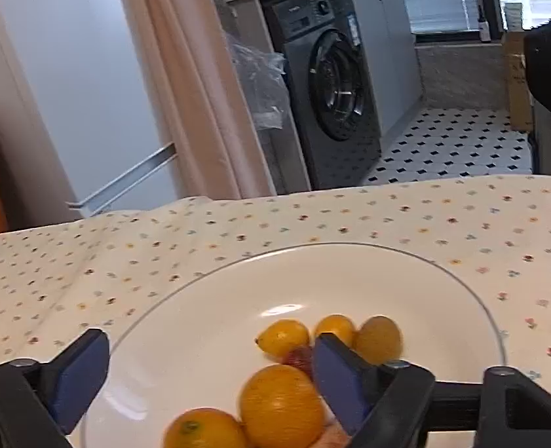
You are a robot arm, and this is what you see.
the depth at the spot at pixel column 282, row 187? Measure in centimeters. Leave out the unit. 172
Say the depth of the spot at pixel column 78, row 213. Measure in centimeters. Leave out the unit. 104
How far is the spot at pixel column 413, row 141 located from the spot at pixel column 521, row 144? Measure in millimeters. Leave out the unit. 538
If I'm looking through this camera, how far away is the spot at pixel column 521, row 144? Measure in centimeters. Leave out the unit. 201
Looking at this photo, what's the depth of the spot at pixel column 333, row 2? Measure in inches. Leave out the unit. 70
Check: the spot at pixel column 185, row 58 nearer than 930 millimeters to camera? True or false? False
